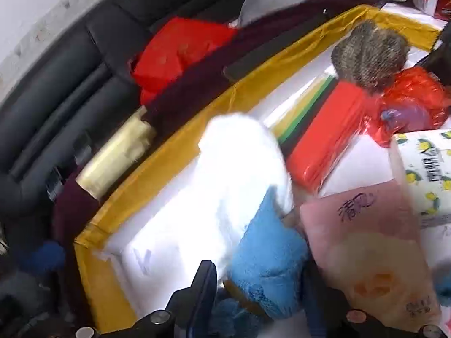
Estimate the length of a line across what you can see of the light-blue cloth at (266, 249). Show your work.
Actual span ≈ 3.2 cm
Edge pixels: (242, 237), (302, 268)
Apparent span = √((302 − 242)² + (268 − 237)²) = 68 px
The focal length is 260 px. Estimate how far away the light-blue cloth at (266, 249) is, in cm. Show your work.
Depth = focal length × actual span / apparent span = 260 × 3.2 / 68 = 12.2 cm
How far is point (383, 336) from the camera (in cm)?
6.5
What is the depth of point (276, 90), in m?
0.184
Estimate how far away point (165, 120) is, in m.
0.237
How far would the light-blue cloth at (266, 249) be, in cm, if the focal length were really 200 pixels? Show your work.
Depth = focal length × actual span / apparent span = 200 × 3.2 / 68 = 9.4 cm
